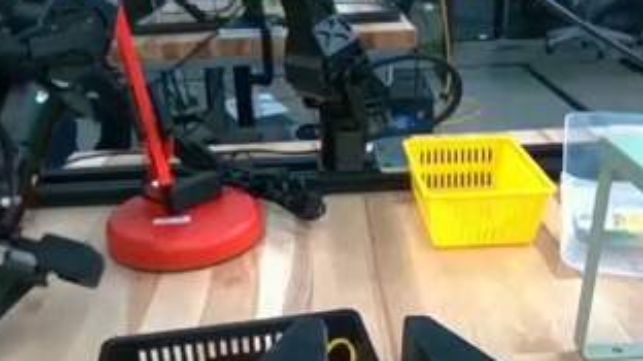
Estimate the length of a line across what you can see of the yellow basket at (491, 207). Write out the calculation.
Actual size ≈ 11.8 cm
Edge pixels: (414, 192), (554, 187)
Size in pixels = √((554 - 414)² + (192 - 187)²) = 140 px
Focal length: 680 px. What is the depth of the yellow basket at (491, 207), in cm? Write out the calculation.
Distance = focal length × actual size / size in pixels = 680 × 11.8 / 140 = 57.3 cm
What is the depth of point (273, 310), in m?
0.53
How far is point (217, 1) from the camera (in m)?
1.79
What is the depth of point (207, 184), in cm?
63.9
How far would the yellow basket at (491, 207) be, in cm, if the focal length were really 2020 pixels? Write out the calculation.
Distance = focal length × actual size / size in pixels = 2020 × 11.8 / 140 = 170.3 cm
